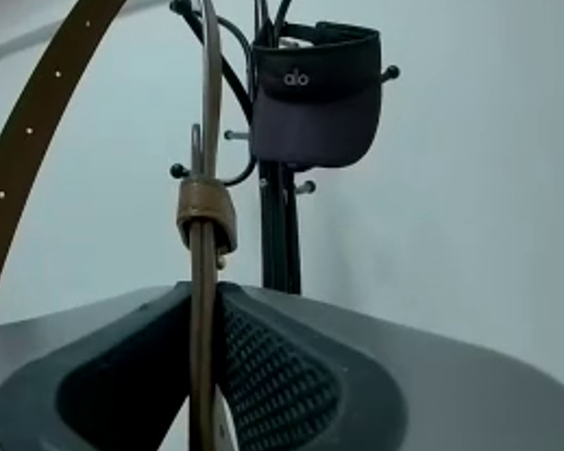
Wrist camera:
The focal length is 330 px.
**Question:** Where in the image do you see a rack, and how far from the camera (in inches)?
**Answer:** [279, 216], 17 inches

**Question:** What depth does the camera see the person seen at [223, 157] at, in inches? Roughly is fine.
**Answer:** no person visible

